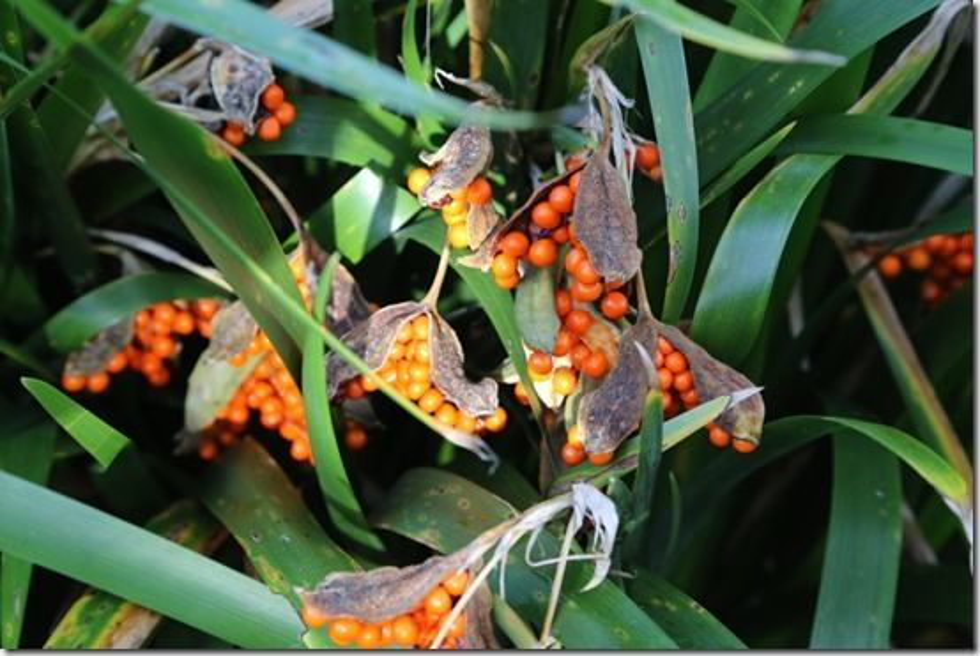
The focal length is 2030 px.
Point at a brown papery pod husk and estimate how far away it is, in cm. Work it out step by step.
Location: (441, 356)
Opposite edges: (347, 333), (496, 386)
Size in pixels = √((496 − 347)² + (386 − 333)²) = 158 px
True size ≈ 4.7 cm
Depth = focal length × true size / size in pixels = 2030 × 4.7 / 158 = 60.4 cm
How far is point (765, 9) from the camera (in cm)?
64.1
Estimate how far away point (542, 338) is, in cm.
60.4
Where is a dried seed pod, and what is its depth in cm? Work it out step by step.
Location: (607, 220)
Opposite edges: (595, 152), (620, 282)
Size in pixels = √((620 − 595)² + (282 − 152)²) = 132 px
True size ≈ 3.7 cm
Depth = focal length × true size / size in pixels = 2030 × 3.7 / 132 = 56.9 cm
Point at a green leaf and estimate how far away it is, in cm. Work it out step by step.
Location: (673, 152)
Opposite edges: (662, 25), (680, 315)
Size in pixels = √((680 − 662)² + (315 − 25)²) = 291 px
True size ≈ 8.6 cm
Depth = focal length × true size / size in pixels = 2030 × 8.6 / 291 = 60.0 cm
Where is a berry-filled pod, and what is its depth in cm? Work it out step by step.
Location: (676, 388)
Opposite edges: (579, 405), (750, 382)
Size in pixels = √((750 − 579)² + (405 − 382)²) = 173 px
True size ≈ 5.1 cm
Depth = focal length × true size / size in pixels = 2030 × 5.1 / 173 = 59.8 cm
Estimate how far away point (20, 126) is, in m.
0.664
